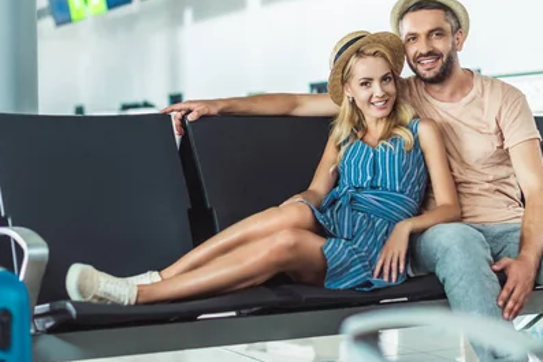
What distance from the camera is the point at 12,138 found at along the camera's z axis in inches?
120

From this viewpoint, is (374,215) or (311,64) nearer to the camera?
(374,215)

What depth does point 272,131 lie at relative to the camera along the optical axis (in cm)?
344

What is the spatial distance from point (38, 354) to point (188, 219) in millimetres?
911

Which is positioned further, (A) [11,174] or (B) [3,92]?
(B) [3,92]

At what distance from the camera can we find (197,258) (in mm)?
2926

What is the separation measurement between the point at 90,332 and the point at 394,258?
0.93 m

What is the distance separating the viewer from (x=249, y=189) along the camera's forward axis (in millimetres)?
3314

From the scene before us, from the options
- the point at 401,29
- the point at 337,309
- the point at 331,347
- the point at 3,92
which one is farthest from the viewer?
the point at 3,92

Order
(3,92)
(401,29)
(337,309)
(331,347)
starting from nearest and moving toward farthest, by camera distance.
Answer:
(337,309)
(401,29)
(331,347)
(3,92)

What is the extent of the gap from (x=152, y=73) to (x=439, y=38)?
9066 mm

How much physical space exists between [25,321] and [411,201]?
147cm

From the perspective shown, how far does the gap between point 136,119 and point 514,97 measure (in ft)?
4.07

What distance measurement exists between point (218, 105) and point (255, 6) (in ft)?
21.6

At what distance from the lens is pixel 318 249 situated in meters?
2.91

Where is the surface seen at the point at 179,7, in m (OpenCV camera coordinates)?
(-1.05, -1.99, 11.39)

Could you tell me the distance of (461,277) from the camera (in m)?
2.80

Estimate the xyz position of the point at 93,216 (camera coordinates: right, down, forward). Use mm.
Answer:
(-546, 109, 3060)

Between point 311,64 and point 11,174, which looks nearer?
point 11,174

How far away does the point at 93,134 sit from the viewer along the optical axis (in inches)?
126

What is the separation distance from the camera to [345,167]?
10.6ft

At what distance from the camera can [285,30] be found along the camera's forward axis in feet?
30.4

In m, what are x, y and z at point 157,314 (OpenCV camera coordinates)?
(-0.29, 0.35, 2.57)
